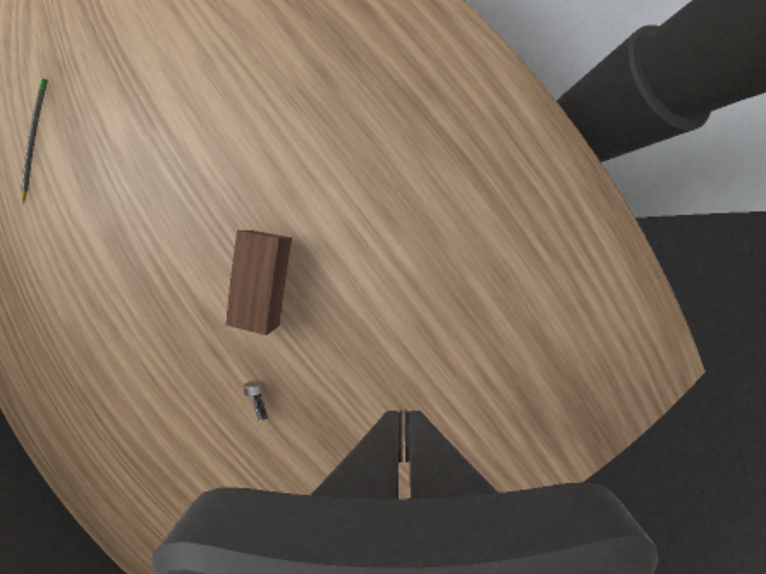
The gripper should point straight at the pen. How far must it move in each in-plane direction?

Relative to where the gripper currently aims, the pen lies 373 mm left and 196 mm up.

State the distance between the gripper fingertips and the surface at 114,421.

The surface at 114,421 sits 290 mm from the gripper's fingertips.

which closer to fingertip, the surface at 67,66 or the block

Comparing the surface at 67,66 with the block, the fingertips are nearer to the block.

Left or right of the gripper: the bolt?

From the hand's current position, the bolt is to the left.

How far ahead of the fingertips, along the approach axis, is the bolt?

The bolt lies ahead of the gripper tips, along the gripper axis, by 65 mm.

